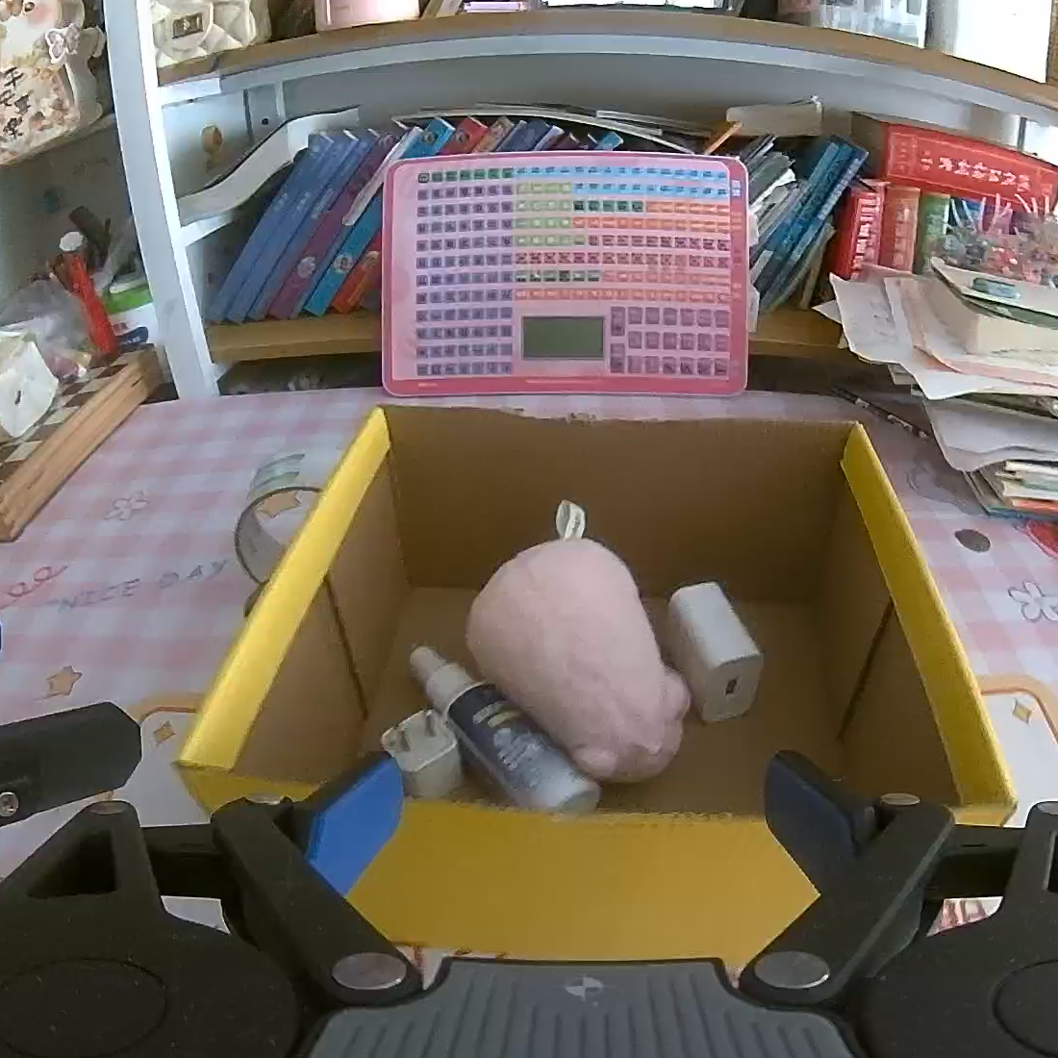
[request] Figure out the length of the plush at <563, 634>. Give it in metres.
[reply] 0.104 m or so.
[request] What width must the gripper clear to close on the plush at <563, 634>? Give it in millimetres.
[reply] Close to 65 mm.
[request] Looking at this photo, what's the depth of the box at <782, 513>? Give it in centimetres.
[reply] Depth: 35.6 cm.
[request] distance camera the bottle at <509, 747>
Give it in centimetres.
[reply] Roughly 29.0 cm from the viewpoint.
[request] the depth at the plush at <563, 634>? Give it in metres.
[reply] Close to 0.284 m.
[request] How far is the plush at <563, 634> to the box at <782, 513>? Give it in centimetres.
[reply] It comes to 14.4 cm.
